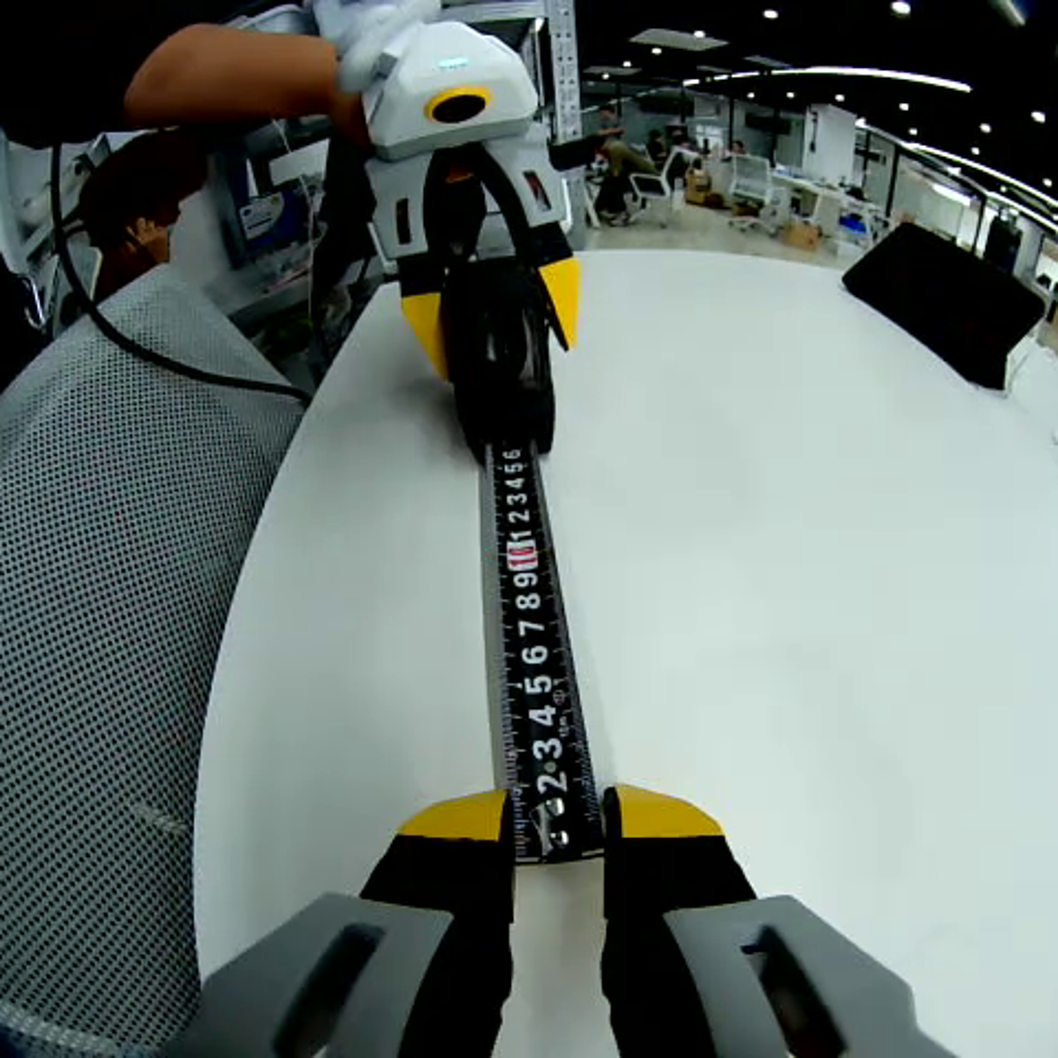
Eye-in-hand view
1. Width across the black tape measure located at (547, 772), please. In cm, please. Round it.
about 2 cm
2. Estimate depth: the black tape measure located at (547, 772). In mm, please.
about 119 mm
